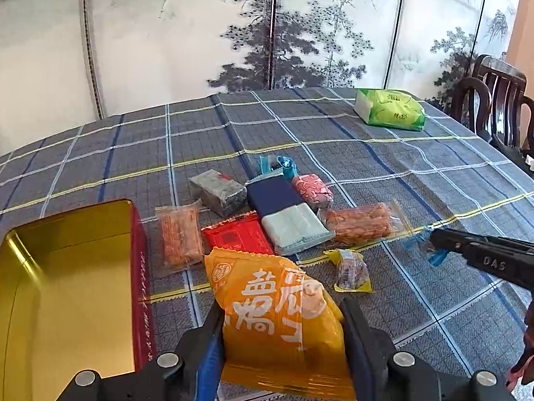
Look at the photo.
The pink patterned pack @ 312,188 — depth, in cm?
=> 33.0 centimeters.
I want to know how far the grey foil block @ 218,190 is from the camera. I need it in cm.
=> 31.4 centimeters.
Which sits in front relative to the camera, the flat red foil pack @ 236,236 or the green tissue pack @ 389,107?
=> The flat red foil pack.
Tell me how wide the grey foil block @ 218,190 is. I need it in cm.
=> 5.3 centimeters.
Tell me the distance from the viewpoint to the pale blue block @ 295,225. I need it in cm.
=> 29.5 centimeters.
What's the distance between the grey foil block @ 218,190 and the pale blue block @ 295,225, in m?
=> 0.095 meters.
